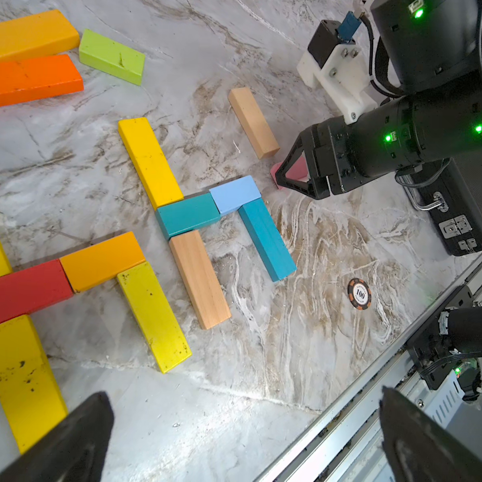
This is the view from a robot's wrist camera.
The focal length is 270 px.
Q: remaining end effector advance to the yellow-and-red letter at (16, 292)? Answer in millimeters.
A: 102
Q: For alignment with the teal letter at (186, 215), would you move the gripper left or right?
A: left
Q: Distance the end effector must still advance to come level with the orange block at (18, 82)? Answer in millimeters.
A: 215
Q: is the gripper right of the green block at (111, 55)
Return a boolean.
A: true
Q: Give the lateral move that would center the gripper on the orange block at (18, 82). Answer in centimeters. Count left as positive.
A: +20
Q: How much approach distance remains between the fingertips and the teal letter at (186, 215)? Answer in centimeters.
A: 20
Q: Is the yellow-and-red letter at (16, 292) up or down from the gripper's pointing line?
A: down
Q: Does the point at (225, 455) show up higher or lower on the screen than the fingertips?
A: lower
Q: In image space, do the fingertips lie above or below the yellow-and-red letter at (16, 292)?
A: below
